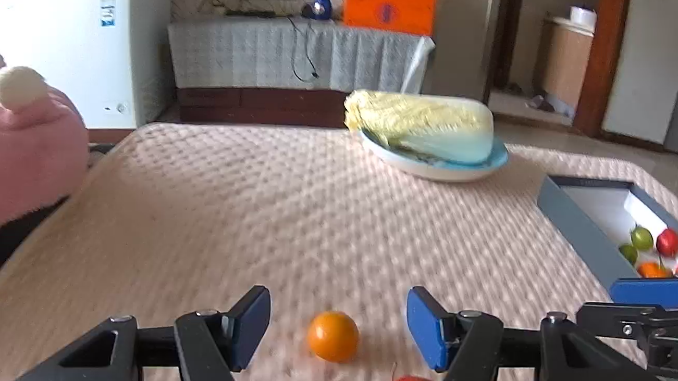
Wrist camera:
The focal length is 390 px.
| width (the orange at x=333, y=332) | 3.2 centimetres |
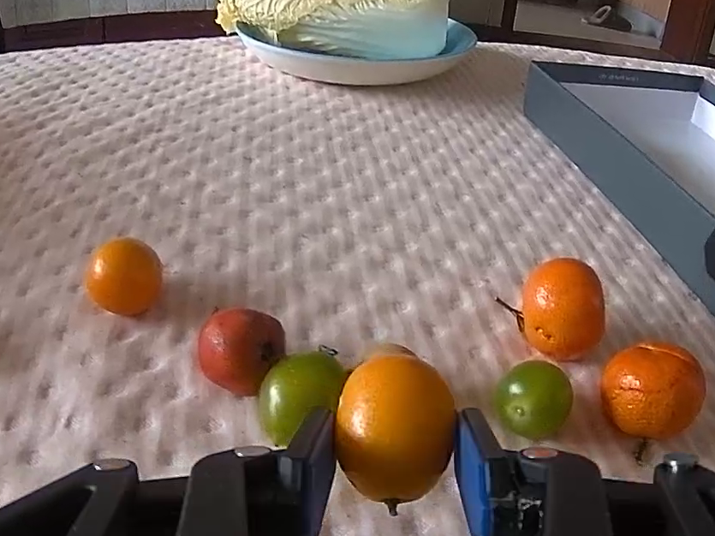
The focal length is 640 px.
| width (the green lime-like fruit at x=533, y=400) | 2.7 centimetres |
